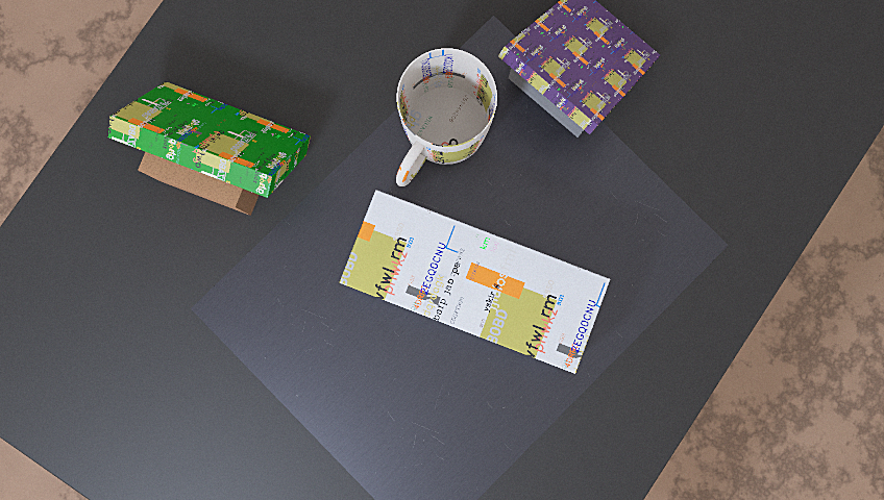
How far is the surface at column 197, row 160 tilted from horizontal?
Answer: 35 deg
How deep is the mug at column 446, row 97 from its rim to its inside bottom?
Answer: 11.1cm
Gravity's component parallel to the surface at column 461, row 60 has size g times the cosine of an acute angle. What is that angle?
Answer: 1 deg
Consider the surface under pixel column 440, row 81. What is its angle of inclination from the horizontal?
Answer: 86 deg
